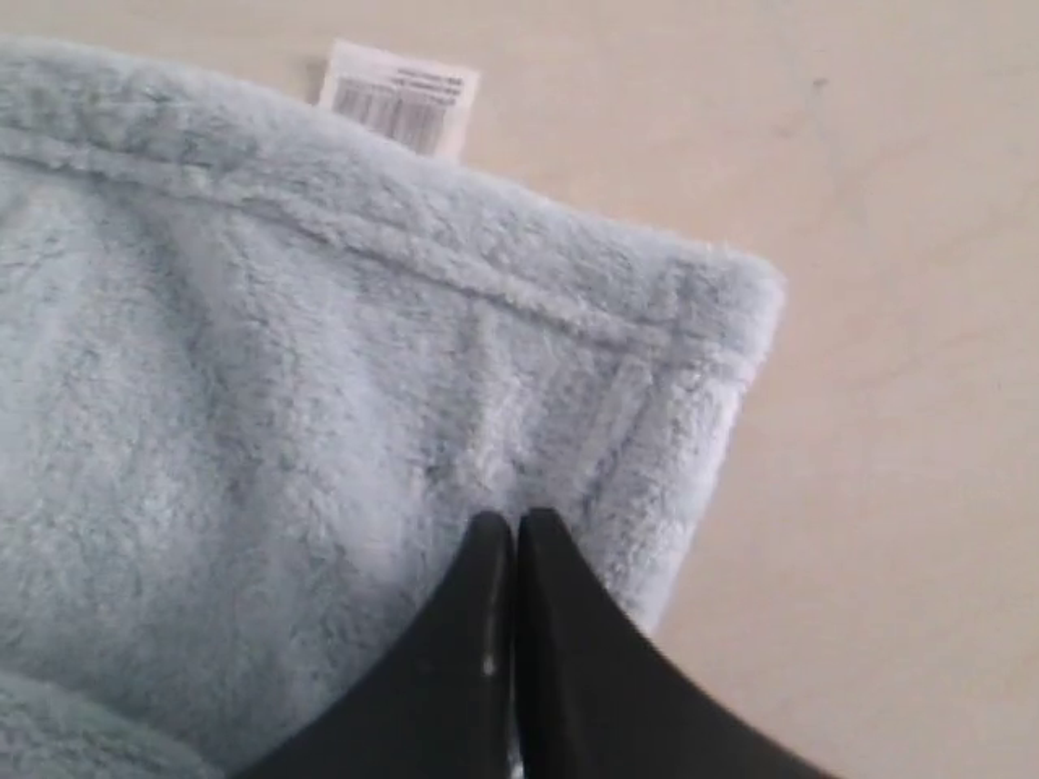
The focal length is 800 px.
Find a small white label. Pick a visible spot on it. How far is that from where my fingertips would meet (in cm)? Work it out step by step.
Where the fingertips would meet: pixel (513, 569), depth ≈ 12.0 cm
Small white label: pixel (401, 94), depth ≈ 16.0 cm
Forward = object depth - fingertip depth = 16.0 - 12.0 = 4.0 cm
Right of the fingertips ≈ -2.2 cm
Down from the fingertips ≈ -8.4 cm
Distance = √(forward² + right² + down²) = √(4.0² + (-2.2)² + (-8.4)²) = 9.6 cm
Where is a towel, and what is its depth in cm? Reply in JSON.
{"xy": [293, 406], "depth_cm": 13.6}
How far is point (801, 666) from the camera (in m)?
0.136
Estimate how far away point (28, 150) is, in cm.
15.4
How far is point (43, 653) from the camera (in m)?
0.132
